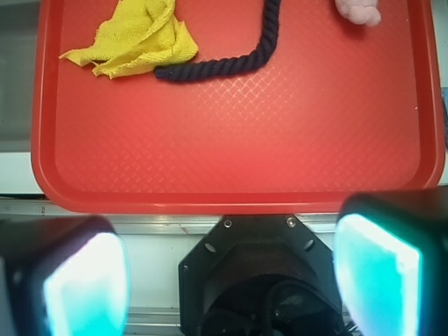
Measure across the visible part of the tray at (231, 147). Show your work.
Real size: about 41.2 cm
Opposite edges: (36, 68), (436, 68)
Apparent size = 436 - 36 = 400 px
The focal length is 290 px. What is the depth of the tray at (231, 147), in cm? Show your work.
Distance = focal length * real size / apparent size = 290 * 41.2 / 400 = 29.9 cm
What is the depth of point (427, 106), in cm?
29.3
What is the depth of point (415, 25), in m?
0.30
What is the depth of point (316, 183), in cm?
29.1
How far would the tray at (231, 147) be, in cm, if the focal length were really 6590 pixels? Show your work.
Distance = focal length * real size / apparent size = 6590 * 41.2 / 400 = 678.8 cm
